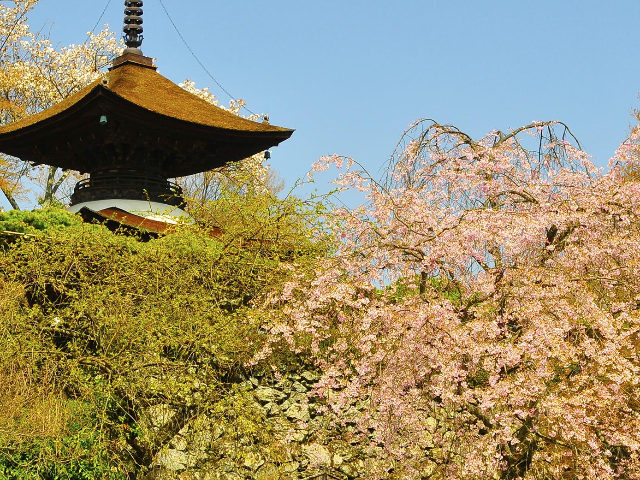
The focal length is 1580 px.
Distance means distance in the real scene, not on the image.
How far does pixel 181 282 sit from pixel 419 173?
12.5 feet

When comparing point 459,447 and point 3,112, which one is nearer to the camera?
point 459,447

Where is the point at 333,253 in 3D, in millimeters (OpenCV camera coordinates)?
(168, 170, 20142)

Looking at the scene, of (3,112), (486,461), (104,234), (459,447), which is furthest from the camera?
(3,112)

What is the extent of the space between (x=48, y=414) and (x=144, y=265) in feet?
11.8

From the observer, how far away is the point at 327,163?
58.2 ft

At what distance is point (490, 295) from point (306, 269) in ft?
14.2

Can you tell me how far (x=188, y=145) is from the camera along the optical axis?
95.4ft

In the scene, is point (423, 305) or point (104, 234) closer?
point (423, 305)

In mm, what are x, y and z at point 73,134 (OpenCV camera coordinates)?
(-4415, -1880, 28374)

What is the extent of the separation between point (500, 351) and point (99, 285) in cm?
686

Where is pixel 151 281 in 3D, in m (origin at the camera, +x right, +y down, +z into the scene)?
(-2.05, 0.50, 19.30)

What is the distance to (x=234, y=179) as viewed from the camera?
24021 mm

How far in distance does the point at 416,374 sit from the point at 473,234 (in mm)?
1467

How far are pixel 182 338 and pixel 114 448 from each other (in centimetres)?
153

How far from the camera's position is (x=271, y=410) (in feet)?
68.1

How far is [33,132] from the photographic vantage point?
2801 cm

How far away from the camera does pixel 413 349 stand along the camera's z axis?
14.6 metres

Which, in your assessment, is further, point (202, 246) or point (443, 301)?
point (202, 246)

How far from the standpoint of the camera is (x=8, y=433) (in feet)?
49.8

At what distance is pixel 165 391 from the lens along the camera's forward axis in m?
18.5

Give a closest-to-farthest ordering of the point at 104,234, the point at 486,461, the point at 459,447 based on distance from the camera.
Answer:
the point at 486,461, the point at 459,447, the point at 104,234

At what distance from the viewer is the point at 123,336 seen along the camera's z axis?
60.6 feet
